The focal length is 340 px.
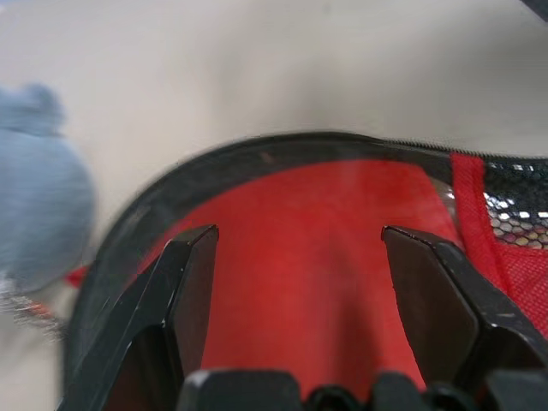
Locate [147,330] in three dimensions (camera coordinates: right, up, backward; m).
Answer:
(-0.022, -0.021, -0.058)

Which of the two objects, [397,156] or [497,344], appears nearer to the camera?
[497,344]

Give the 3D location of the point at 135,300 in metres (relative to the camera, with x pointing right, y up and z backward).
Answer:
(-0.027, -0.017, -0.063)

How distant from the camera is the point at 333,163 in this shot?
6.41 inches

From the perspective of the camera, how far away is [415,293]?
8.2cm

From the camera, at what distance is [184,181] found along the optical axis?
174 mm

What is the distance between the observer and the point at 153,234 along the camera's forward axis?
0.535ft

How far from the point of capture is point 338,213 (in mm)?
145

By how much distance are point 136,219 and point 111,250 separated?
0.74 inches

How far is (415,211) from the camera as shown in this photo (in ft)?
0.453

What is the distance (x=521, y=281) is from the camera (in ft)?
0.384

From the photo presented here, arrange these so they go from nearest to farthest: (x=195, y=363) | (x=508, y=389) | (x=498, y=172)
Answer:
(x=508, y=389) < (x=195, y=363) < (x=498, y=172)

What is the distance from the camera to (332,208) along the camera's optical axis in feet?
0.482

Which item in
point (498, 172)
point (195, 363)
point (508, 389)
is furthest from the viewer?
point (498, 172)

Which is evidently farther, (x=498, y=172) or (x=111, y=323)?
(x=498, y=172)

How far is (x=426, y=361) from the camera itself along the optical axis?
7.6 cm

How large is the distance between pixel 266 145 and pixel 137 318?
128 millimetres

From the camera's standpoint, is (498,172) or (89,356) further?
(498,172)

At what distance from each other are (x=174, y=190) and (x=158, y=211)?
0.013m

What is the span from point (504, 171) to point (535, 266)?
0.133 feet

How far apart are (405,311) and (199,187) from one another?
0.383ft

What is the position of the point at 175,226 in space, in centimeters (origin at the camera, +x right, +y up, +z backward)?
(-4.8, -0.8, -16.3)

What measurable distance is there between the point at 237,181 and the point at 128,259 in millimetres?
64
